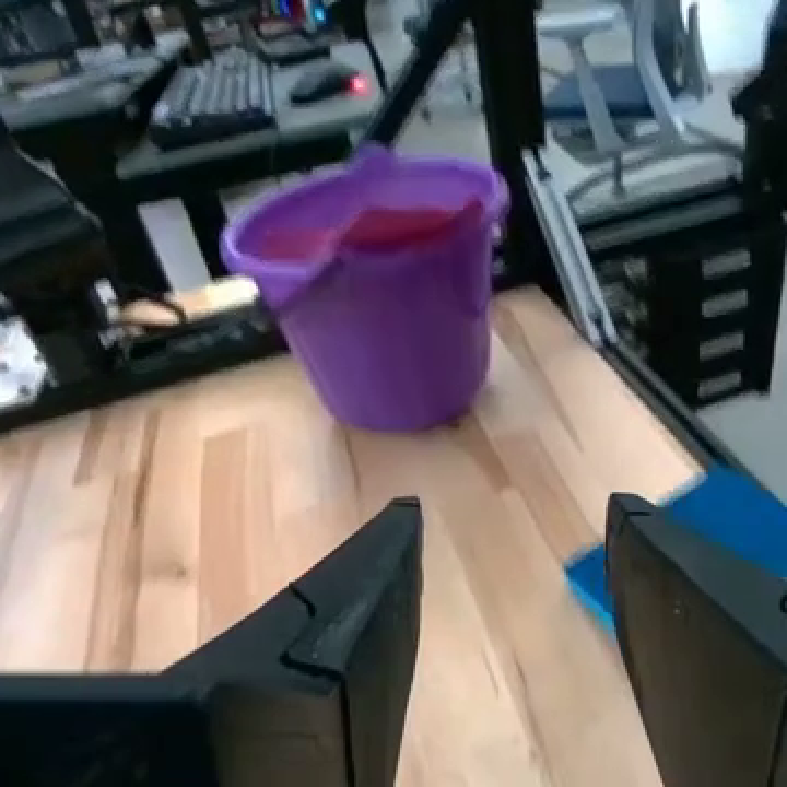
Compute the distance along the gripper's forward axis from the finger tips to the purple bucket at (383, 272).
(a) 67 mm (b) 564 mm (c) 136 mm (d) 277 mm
d
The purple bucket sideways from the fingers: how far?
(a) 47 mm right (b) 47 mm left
b
